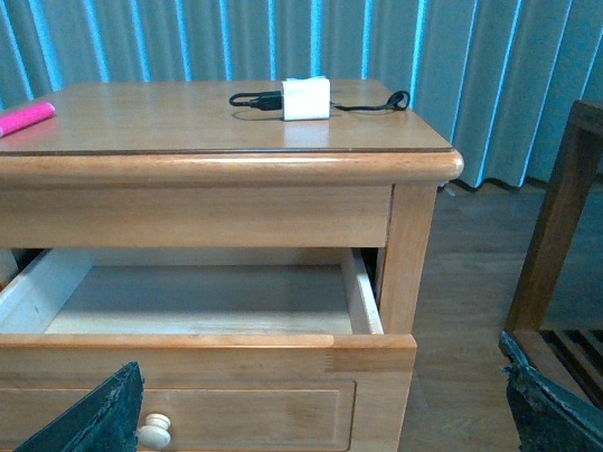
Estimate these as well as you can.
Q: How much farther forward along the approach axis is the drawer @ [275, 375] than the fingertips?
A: 161 mm
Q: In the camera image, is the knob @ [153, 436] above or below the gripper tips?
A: below
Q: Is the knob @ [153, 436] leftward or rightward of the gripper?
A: left
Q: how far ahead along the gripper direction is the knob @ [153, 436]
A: 143 mm
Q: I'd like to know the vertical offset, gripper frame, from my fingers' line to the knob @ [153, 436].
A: down: 193 mm
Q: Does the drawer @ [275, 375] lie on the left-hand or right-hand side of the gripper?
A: left
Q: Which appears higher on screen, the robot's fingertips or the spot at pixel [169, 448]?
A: the robot's fingertips
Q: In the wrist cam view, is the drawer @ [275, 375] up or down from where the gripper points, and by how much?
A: down: 150 mm
